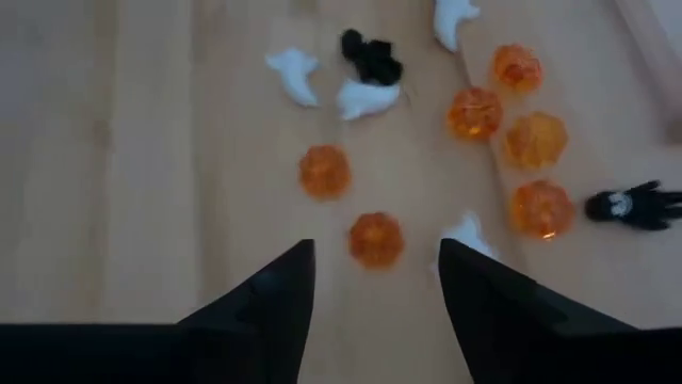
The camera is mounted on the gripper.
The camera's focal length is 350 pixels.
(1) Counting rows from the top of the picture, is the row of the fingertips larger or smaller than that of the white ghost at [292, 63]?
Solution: Larger.
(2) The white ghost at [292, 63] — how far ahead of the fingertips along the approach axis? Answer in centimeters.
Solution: Around 8.7 centimeters.
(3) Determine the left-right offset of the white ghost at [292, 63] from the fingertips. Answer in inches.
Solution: 1.4 inches to the left.
